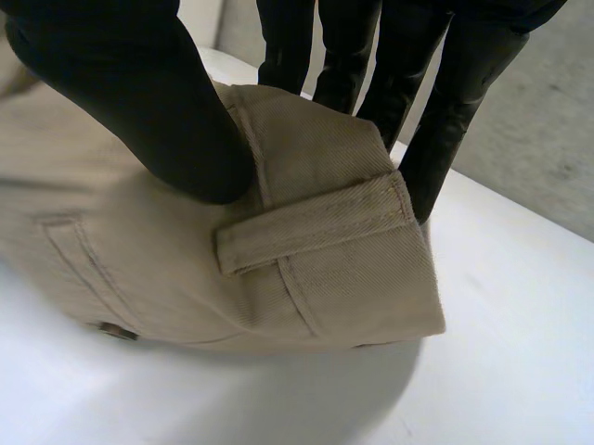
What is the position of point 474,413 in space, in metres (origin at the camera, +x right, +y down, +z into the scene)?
(0.149, 0.159, 0.297)

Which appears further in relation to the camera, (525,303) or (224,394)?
(525,303)

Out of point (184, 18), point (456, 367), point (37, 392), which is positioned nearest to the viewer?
point (37, 392)

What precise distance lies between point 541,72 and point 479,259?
11.95 inches

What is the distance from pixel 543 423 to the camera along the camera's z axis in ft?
0.999

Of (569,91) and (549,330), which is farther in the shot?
(569,91)

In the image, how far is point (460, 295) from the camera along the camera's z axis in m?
0.387

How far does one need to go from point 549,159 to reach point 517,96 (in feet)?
0.350

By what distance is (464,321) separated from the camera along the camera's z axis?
0.362 meters

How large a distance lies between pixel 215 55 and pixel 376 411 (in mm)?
820

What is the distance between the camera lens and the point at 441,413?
290mm

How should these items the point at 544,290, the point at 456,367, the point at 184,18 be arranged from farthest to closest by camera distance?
1. the point at 184,18
2. the point at 544,290
3. the point at 456,367

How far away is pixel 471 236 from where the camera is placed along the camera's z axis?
1.552ft

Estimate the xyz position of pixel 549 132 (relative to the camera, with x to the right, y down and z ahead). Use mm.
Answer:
(377, -129, 533)

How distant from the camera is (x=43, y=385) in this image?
0.248 m

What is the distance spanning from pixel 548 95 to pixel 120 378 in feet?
2.074

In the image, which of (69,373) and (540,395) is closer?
(69,373)

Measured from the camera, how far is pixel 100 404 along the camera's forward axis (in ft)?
0.802

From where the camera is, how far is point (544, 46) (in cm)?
51.5

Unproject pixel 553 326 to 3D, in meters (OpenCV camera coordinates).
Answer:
(0.278, 0.115, 0.387)

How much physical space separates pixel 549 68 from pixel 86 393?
664 millimetres

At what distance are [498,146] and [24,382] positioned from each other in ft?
2.133

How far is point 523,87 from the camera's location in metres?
0.541
